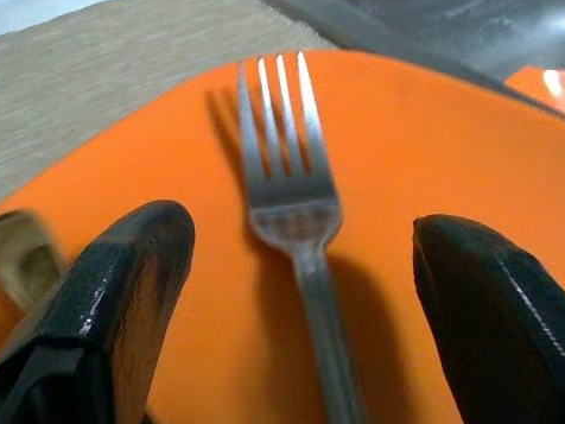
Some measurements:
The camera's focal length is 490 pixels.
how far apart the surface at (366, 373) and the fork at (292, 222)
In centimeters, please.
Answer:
Roughly 4.4 cm.
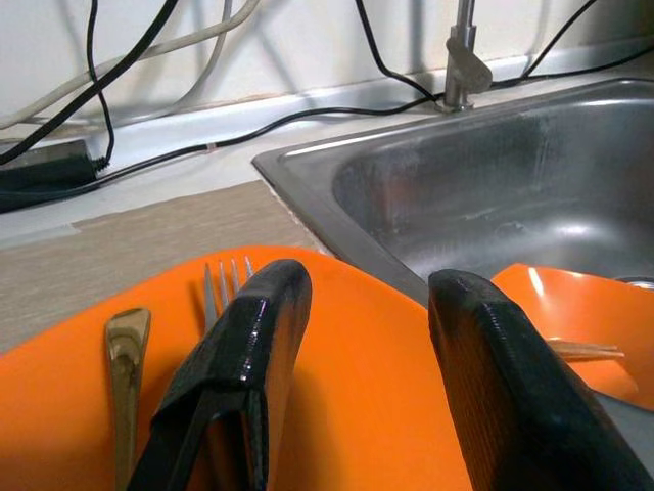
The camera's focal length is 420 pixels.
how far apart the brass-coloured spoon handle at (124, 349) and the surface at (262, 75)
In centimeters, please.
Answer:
Roughly 35.7 cm.
